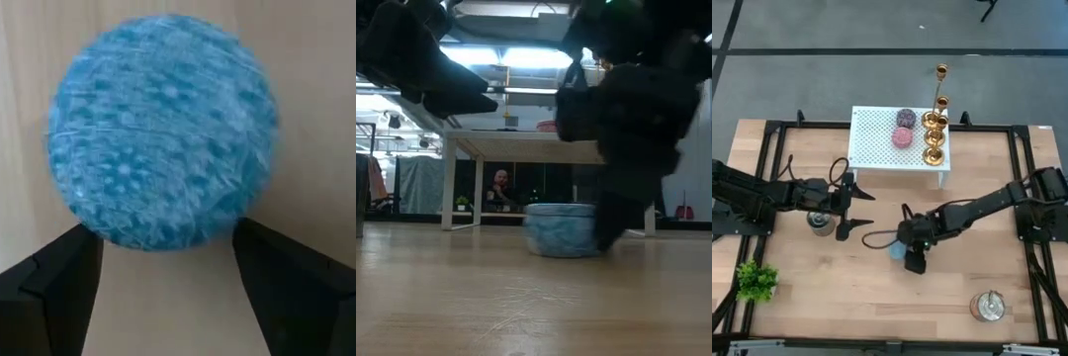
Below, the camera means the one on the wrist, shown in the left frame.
EE-frame delta to the round blue patterned tin near column 163, row 157 (mm; positive means right and down and forward) = (-6, -35, -27)
